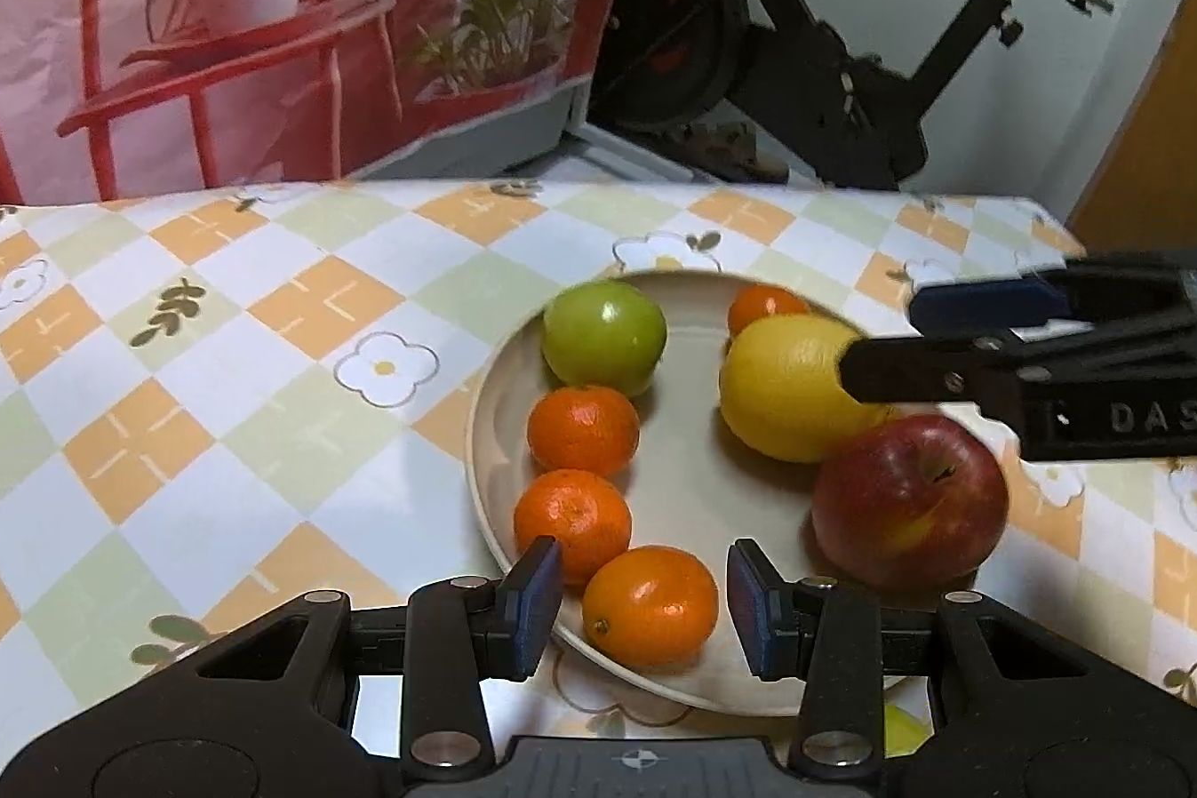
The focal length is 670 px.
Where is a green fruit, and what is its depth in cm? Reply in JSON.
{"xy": [607, 335], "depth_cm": 24.2}
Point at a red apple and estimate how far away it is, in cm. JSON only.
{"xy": [913, 499], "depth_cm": 19.2}
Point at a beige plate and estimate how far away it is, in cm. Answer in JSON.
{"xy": [696, 487], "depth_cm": 24.9}
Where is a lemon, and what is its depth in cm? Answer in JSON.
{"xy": [785, 402], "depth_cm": 23.0}
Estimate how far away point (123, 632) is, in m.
0.163
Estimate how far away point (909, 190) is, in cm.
140.5
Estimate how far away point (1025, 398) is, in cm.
12.6
